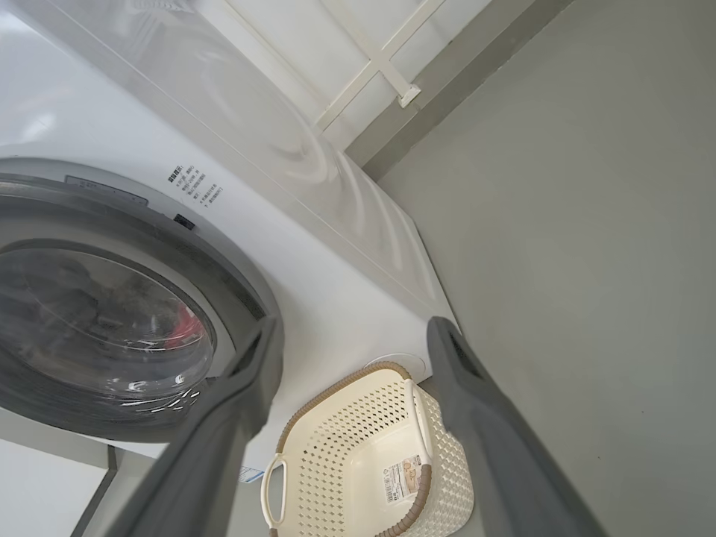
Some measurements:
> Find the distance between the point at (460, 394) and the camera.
The depth of the point at (460, 394) is 7.9 cm.
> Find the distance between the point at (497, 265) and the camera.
The depth of the point at (497, 265) is 70.3 cm.
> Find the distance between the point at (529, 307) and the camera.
The depth of the point at (529, 307) is 60.3 cm.
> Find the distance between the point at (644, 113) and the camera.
The depth of the point at (644, 113) is 66.1 cm.
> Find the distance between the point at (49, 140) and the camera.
The depth of the point at (49, 140) is 33.8 cm.
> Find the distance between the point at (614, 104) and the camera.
The depth of the point at (614, 104) is 72.3 cm.
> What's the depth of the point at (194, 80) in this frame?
The scene depth at the point at (194, 80) is 45.4 cm.
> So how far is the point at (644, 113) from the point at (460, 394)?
The distance from the point at (644, 113) to the point at (460, 394) is 80.8 cm.
